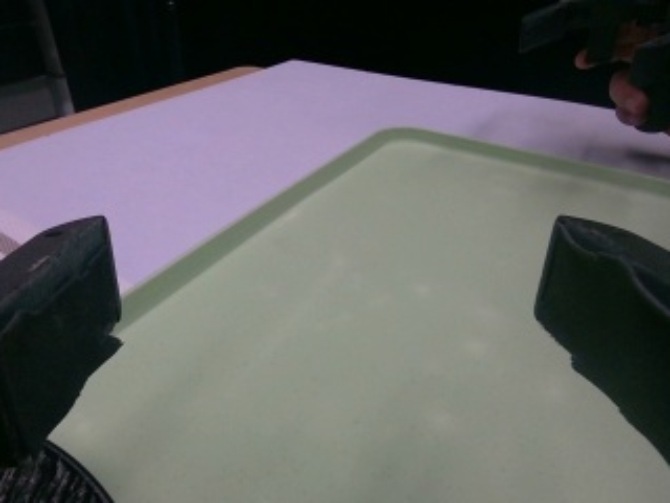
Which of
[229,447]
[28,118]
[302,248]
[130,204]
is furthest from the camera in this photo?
[28,118]

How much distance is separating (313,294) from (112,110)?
39.7 centimetres

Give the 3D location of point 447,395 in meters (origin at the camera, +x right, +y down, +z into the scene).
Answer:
(0.044, 0.058, 0.187)

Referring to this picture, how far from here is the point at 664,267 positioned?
7.3 centimetres

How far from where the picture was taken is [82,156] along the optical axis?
369mm

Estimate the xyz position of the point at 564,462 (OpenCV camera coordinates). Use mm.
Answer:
(80, 74, 167)

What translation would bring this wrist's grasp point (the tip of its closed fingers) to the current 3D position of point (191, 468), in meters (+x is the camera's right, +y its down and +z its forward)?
(-0.049, 0.072, 0.039)

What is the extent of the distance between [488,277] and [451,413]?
0.098 m

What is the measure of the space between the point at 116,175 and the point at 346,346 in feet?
0.804

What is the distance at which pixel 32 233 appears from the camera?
0.871ft

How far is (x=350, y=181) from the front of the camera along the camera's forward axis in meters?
0.345

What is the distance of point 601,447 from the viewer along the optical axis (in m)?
0.174

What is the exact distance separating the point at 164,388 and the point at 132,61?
1555mm

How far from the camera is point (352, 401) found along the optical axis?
0.181m

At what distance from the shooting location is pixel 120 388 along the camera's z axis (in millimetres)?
175

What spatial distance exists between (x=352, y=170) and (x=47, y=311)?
1.016 feet

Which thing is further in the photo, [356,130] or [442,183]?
[356,130]

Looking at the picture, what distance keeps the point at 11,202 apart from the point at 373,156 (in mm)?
277

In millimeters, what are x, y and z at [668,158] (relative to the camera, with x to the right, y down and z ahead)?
(287, -80, 416)

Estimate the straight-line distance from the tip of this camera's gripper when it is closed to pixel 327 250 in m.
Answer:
0.154

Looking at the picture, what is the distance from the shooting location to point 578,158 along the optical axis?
0.411 m

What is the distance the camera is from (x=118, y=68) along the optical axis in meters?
1.457

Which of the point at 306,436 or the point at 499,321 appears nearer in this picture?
the point at 306,436

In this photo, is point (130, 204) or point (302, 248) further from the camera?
point (130, 204)

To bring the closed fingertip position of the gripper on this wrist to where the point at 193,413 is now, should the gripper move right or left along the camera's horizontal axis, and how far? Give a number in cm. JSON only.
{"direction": "left", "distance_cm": 5.4}

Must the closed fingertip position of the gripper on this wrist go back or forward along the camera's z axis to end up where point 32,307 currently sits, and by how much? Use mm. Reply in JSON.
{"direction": "back", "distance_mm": 51}

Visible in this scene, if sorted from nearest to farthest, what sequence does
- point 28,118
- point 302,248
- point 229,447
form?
point 229,447, point 302,248, point 28,118
